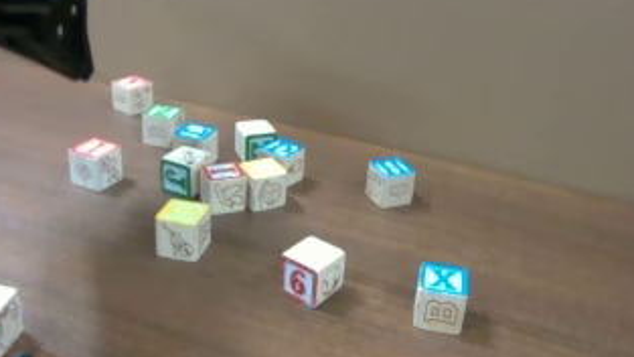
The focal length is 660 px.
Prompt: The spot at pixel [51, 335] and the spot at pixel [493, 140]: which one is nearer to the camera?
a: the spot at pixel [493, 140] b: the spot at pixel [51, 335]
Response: b

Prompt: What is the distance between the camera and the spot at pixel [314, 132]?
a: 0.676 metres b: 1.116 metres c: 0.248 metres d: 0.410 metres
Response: a

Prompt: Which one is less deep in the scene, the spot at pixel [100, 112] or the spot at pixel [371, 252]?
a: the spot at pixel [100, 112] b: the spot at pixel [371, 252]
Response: b

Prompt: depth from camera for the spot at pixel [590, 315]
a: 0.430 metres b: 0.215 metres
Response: a

